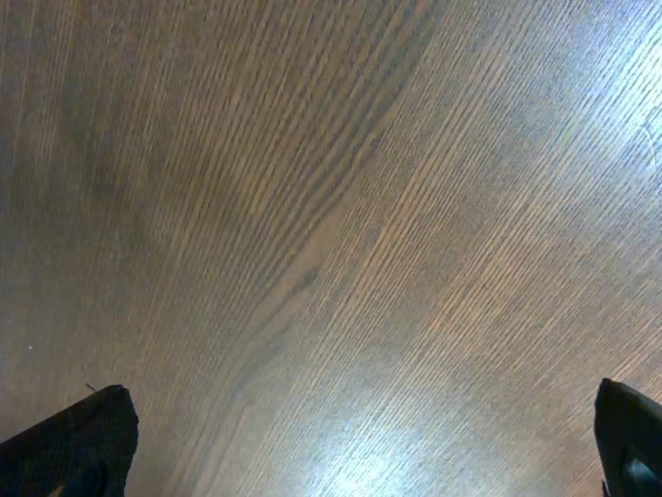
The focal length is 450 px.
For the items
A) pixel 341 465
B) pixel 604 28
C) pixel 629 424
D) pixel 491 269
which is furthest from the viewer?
pixel 341 465

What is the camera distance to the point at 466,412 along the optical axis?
26.9 cm

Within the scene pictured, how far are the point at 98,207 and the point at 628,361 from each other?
0.29 meters

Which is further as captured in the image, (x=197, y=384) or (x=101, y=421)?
(x=197, y=384)

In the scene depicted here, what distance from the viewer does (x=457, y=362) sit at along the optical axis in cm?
25.2

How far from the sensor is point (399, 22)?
177 millimetres

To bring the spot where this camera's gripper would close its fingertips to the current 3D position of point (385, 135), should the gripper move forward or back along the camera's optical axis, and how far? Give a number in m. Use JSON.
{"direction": "forward", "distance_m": 0.103}

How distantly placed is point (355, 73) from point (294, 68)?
0.084 feet

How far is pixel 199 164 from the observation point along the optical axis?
20.8 centimetres

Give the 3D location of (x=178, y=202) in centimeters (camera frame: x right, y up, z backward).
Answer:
(-7.3, 2.2, -21.7)

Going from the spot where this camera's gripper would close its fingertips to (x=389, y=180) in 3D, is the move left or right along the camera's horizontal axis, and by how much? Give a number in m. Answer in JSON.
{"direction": "right", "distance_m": 0.024}

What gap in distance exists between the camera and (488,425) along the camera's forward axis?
27.3 cm

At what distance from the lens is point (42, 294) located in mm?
245

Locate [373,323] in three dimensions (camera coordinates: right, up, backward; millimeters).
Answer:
(23, -41, -243)

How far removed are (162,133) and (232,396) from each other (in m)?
0.16

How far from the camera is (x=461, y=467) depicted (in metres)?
0.29

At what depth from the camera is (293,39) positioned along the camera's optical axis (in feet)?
0.60

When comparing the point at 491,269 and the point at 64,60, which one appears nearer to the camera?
the point at 64,60

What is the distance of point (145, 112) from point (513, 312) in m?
0.21

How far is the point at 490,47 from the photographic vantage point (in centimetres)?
18.0

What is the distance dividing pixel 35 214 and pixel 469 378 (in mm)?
246

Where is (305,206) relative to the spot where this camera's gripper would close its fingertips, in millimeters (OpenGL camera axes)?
(-15, 55, -120)

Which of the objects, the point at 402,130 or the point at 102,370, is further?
the point at 102,370

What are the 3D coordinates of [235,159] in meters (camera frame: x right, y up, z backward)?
(-0.044, 0.041, -0.206)

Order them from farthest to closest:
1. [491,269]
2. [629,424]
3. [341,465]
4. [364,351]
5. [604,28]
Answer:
[341,465], [364,351], [491,269], [604,28], [629,424]

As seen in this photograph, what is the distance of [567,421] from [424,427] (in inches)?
3.47

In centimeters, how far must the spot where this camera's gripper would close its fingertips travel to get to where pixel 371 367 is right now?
16.7
